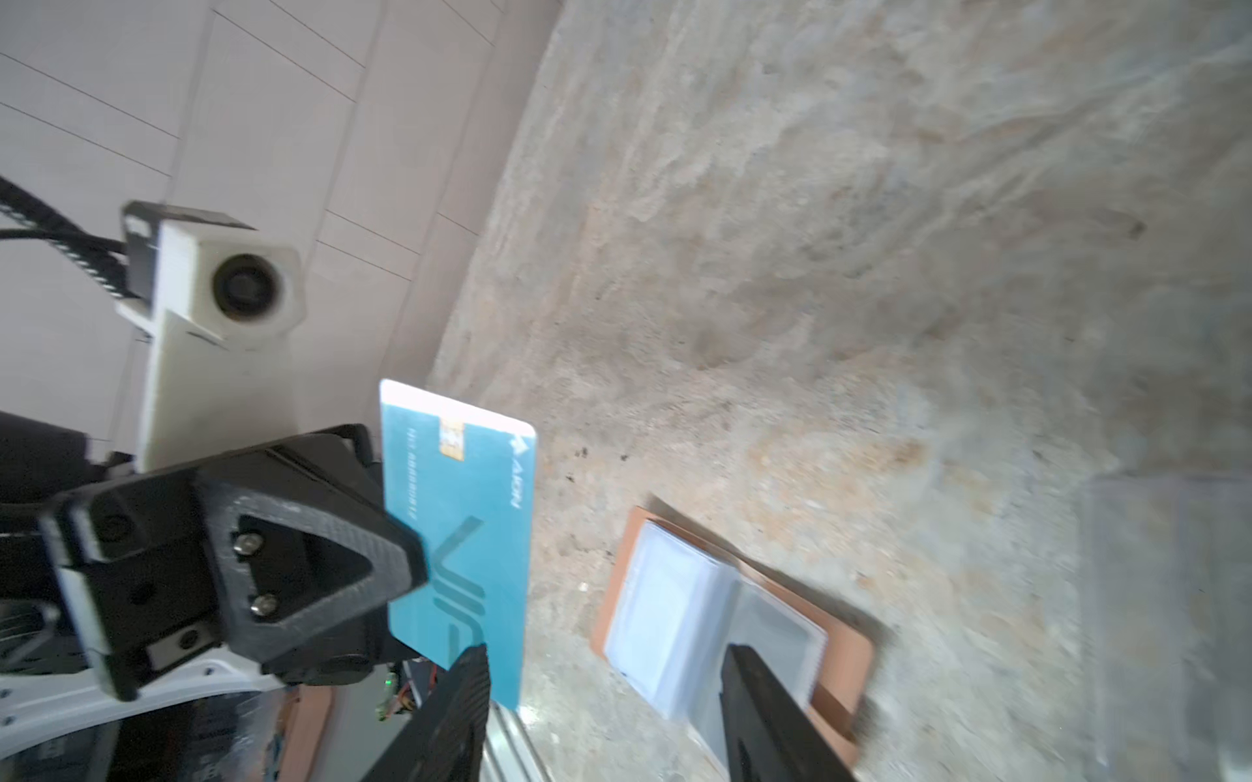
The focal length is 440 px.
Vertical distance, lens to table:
26.1 centimeters
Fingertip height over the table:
18.4 centimeters
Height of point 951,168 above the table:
0.0 centimeters
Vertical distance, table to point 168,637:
24.7 centimeters
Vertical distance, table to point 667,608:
1.6 centimeters
